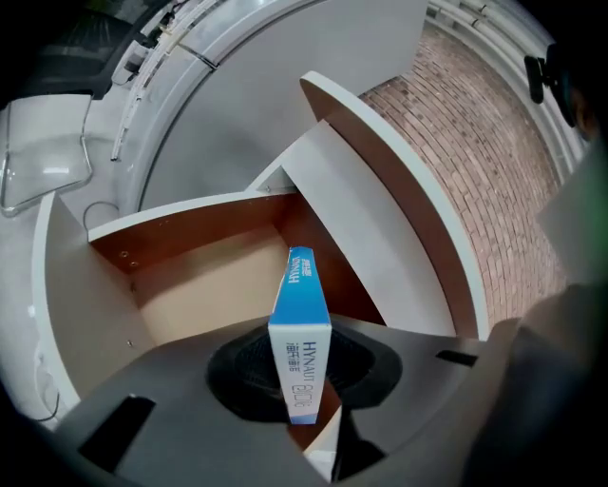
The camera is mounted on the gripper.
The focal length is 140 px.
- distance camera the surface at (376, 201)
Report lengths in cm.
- 11.7 centimetres.
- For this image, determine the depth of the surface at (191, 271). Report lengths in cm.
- 17.5 centimetres.
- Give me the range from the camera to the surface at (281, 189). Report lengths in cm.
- 20.7 centimetres.
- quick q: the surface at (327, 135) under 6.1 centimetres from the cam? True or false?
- False.
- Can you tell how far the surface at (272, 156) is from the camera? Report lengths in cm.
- 64.2 centimetres.
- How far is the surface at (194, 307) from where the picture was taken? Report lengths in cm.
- 16.0 centimetres.
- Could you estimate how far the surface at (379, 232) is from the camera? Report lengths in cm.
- 11.9 centimetres.
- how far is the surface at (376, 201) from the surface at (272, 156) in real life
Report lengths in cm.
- 69.9 centimetres.
